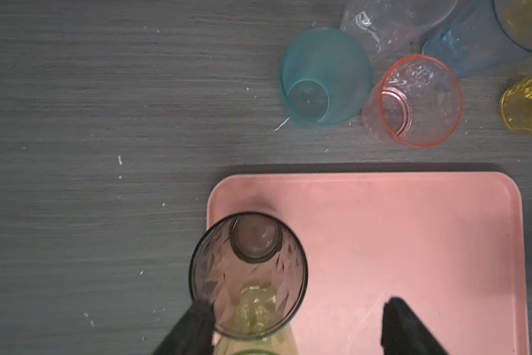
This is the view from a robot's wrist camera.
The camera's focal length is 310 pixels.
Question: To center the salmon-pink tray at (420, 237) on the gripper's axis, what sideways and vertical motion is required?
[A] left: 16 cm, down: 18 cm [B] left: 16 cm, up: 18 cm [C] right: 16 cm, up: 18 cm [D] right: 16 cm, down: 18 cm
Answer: [D]

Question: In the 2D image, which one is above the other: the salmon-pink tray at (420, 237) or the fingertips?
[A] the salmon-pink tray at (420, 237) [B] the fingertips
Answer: [A]

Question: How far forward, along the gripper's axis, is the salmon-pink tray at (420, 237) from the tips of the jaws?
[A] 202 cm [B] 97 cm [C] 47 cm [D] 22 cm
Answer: [D]

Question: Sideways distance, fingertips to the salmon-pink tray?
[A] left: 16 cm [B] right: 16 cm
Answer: [B]

